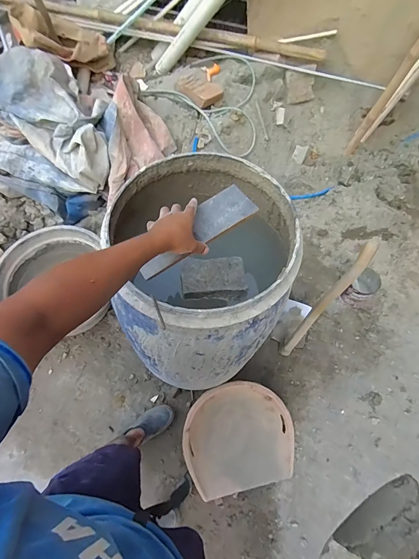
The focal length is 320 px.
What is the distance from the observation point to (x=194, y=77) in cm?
205.9

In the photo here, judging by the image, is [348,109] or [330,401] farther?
[348,109]

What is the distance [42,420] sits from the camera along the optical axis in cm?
138.9

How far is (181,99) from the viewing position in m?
2.024

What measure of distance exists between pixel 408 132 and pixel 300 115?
0.821m

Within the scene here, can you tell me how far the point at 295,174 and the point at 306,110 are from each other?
55.5 centimetres

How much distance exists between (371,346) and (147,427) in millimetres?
1118

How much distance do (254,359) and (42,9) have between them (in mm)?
2350

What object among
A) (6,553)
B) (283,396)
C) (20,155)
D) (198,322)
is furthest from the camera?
(20,155)

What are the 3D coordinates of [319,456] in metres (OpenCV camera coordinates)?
(0.464, 0.745, 1.350)

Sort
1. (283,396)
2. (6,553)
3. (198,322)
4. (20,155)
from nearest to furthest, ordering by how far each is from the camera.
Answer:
(6,553)
(198,322)
(283,396)
(20,155)

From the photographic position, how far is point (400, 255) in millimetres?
1820

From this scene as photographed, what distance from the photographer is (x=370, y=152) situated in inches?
85.87

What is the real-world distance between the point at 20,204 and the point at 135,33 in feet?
4.559

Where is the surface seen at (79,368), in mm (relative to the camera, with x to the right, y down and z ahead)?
(-600, 412, 1481)

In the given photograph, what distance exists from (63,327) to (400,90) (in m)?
2.457

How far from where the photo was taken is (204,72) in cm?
211.9

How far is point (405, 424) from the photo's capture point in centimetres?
141.2

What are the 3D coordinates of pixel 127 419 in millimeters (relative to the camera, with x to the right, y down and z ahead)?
(-353, 605, 1390)

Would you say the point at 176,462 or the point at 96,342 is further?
the point at 96,342

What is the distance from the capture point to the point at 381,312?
1.662 meters

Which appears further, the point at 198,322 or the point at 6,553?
the point at 198,322

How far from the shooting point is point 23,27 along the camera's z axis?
5.898ft
